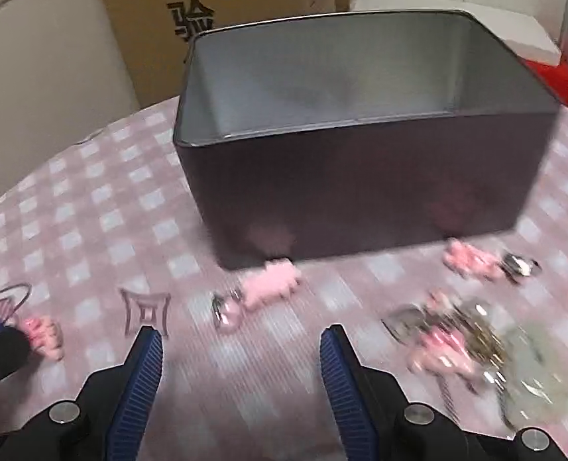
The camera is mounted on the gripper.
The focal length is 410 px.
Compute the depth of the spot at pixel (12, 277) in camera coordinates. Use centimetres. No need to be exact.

18 centimetres from the camera.

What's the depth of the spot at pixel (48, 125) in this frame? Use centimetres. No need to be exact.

The camera is 72 centimetres from the spot at pixel (48, 125).

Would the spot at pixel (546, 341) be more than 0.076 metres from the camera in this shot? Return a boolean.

true

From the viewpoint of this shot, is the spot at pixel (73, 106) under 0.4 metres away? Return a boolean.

false

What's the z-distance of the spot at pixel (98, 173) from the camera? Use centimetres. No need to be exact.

23 centimetres, roughly.

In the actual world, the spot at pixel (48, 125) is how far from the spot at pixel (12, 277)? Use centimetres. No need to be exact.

The distance is about 68 centimetres.

